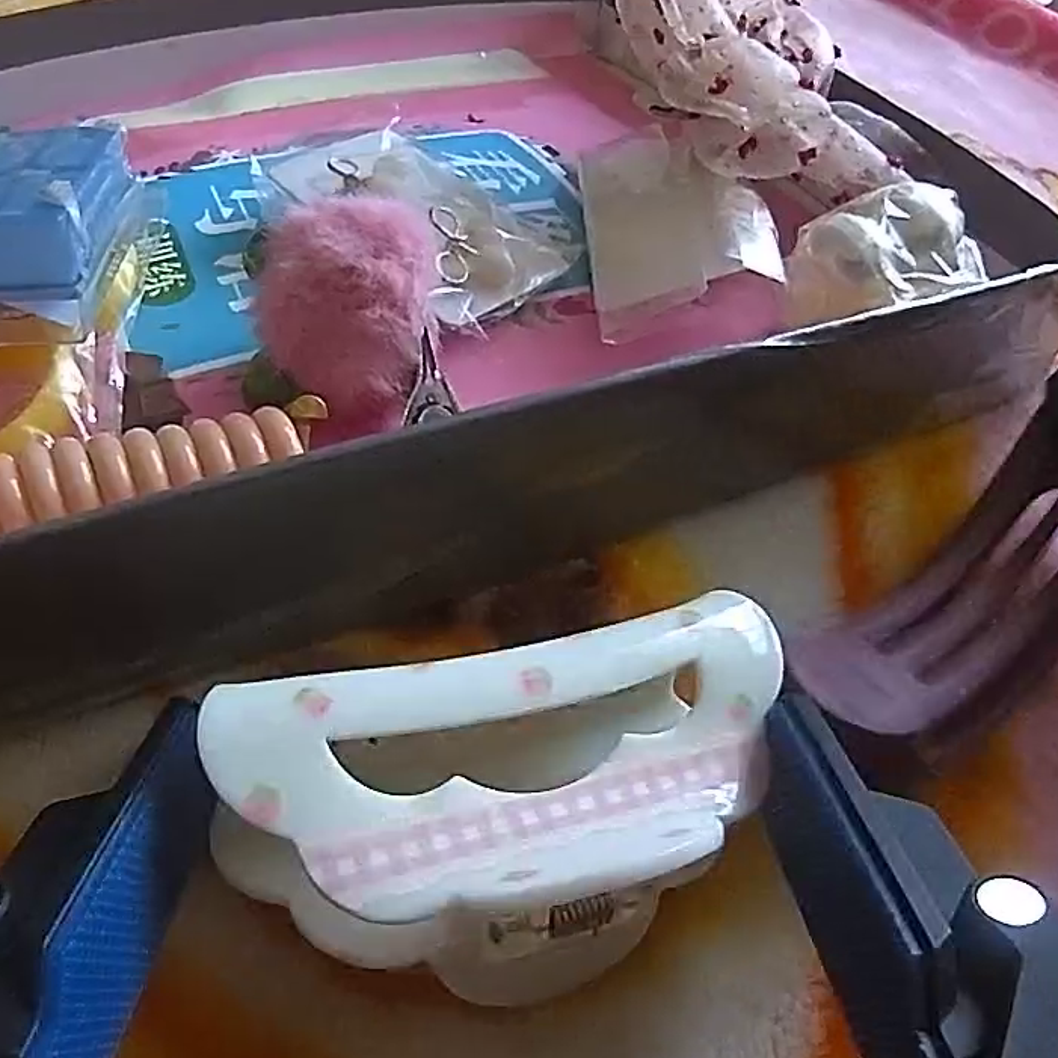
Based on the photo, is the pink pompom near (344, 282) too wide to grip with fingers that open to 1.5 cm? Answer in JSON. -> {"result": true}
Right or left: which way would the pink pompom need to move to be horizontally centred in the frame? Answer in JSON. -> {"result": "right"}
